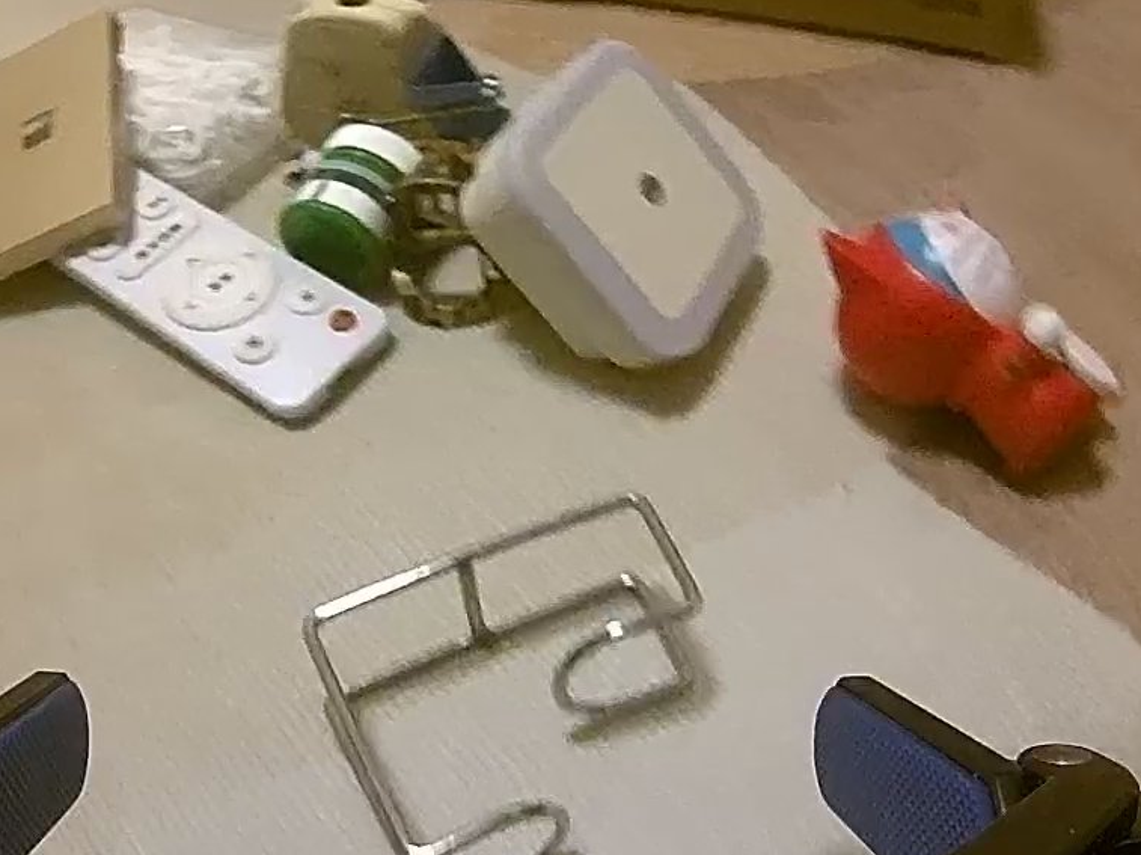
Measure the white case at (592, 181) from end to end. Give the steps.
Physical span ~ 6.8 cm
Opposite edges: (522, 103), (717, 322)
Span in pixels = sqrt((717 - 522)**2 + (322 - 103)**2) = 293 px
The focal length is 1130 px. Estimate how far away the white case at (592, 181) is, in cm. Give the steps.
Depth = focal length * physical span / span in pixels = 1130 * 6.8 / 293 = 26.2 cm
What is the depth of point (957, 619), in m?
0.214
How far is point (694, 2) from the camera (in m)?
0.371
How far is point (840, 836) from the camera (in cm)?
18.9
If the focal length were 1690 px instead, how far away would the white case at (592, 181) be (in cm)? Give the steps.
Depth = focal length * physical span / span in pixels = 1690 * 6.8 / 293 = 39.2 cm
